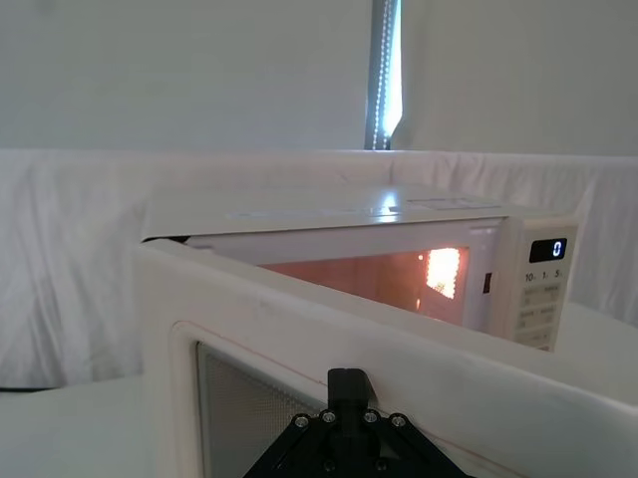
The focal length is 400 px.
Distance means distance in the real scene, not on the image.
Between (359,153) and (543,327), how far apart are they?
0.38m

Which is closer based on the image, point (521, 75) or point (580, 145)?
point (521, 75)

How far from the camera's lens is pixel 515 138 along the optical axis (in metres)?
1.03

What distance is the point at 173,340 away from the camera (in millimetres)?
254

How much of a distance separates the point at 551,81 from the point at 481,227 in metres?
0.84

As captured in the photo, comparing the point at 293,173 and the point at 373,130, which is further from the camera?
the point at 373,130

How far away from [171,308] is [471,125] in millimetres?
934

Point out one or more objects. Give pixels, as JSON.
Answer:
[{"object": "door", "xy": [420, 368]}]

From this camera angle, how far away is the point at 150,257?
25.8cm

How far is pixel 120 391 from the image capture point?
0.51m

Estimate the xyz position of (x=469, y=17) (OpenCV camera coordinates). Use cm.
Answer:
(34.0, -51.5, 90.8)

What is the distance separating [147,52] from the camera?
2.410 feet

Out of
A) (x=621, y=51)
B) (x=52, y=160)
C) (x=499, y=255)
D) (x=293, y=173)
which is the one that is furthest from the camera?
(x=621, y=51)

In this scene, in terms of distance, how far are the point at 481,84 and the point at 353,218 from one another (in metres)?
0.79

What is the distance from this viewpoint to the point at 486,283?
0.41 meters

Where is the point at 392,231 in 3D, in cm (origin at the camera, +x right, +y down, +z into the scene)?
(6.2, -0.7, 35.1)

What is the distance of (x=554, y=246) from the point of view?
1.355ft

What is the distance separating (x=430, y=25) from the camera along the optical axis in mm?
891
